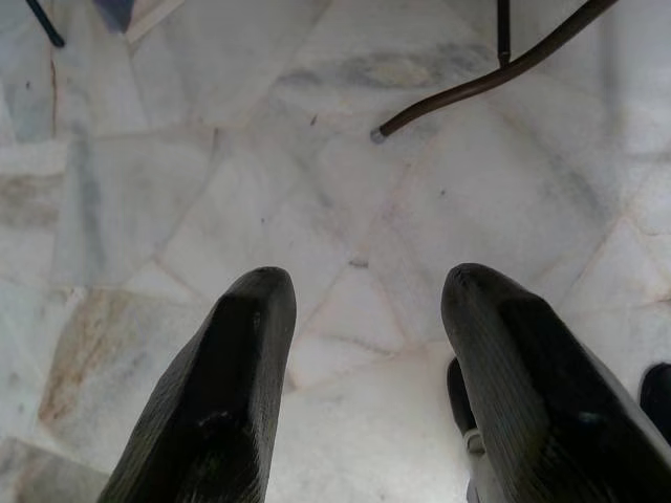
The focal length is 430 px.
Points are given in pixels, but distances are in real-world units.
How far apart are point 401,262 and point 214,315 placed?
65.0cm

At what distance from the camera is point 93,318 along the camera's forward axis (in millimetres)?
832

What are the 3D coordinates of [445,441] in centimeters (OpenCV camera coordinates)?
(15.6, 28.3, 64.0)

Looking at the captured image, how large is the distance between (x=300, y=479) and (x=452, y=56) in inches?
30.49

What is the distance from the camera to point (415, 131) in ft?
2.467

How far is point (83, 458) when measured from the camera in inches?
31.22

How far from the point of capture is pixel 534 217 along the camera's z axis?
0.679m

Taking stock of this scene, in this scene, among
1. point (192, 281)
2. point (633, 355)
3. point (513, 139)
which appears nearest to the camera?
point (633, 355)

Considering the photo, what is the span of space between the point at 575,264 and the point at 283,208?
491 mm

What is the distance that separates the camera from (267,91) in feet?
2.731

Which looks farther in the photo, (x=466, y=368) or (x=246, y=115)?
(x=246, y=115)

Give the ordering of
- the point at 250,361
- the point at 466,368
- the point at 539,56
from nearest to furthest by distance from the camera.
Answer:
the point at 250,361 → the point at 466,368 → the point at 539,56

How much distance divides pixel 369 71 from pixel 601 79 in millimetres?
392

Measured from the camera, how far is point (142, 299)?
0.817 metres

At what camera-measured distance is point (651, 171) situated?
0.656 meters

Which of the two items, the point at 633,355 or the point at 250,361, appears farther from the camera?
the point at 633,355

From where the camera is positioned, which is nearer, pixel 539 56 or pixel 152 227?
pixel 539 56

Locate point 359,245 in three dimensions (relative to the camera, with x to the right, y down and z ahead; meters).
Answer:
(0.031, -0.013, 0.732)

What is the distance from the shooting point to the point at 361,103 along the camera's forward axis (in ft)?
2.589

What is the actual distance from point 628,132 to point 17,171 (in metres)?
1.189

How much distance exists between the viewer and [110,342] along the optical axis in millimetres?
816

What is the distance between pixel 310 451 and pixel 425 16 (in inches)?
31.77

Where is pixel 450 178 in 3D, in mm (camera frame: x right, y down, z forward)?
(184, -126, 720)
